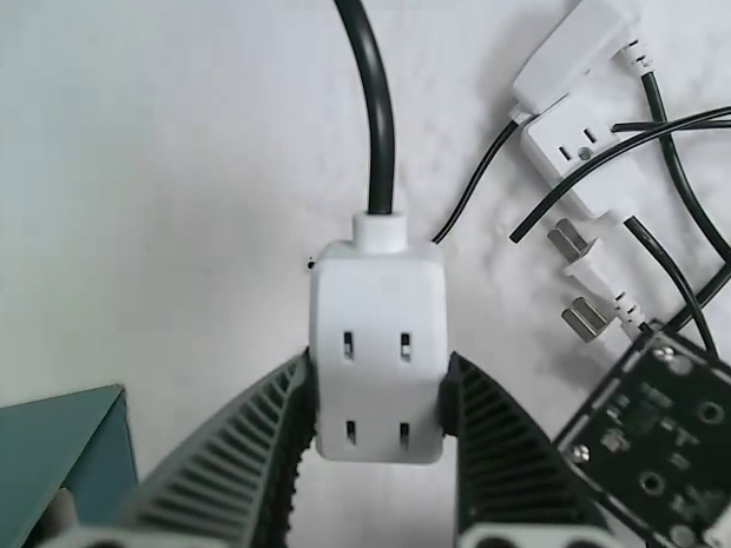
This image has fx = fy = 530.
Question: Based on this photo, what's the distance between the white outlet block @ (379,334) and the spot at (702,303)? Tell me briefly.
Answer: I'd say 16.7 centimeters.

Question: Camera-to-white outlet block @ (379,334) range? Tell me briefly.
Answer: Maybe 11.6 centimeters.

Question: From this vantage point, how far off is the spot at (416,173)? Tell me briefly.
Answer: It's about 24.0 centimeters away.

Question: Seen from the camera, which is farther off, the spot at (702,303) or the spot at (14,327)? Tell me briefly.
Answer: I think the spot at (14,327).

Question: How far apart are the spot at (436,41) and the spot at (280,110) in real space, point to point? Tell me briefly.
Answer: About 7.7 centimeters, straight-line.

Question: Roughly how far is the spot at (436,242) from the spot at (14,327) in the actual scene? Tell me briefly.
Answer: Around 22.1 centimeters, point to point.

Question: Please report the distance between the lens and the spot at (280,110). Tell me briefly.
Answer: That's 25.1 centimeters.

